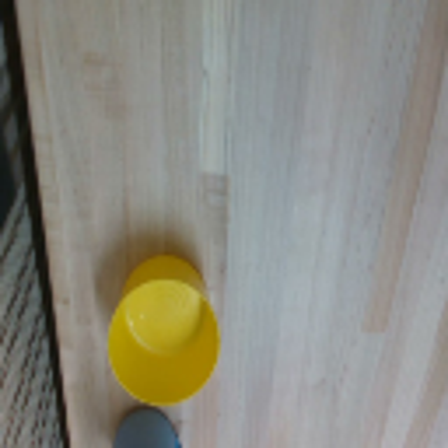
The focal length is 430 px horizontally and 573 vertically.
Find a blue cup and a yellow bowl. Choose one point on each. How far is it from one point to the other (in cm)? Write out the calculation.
Blue cup: pixel (145, 428), depth ≈ 51.6 cm
Yellow bowl: pixel (162, 337), depth ≈ 48.2 cm
Offset across the image ≈ 9.1 cm
Depth offset = 51.6 - 48.2 = 3.4 cm
Straight-line distance = √(offset across the image² + depth offset²) = √(9.1² + 3.4²) = 9.7 cm
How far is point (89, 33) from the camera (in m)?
0.35
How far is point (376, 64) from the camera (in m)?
0.38
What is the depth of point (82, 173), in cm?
40.0
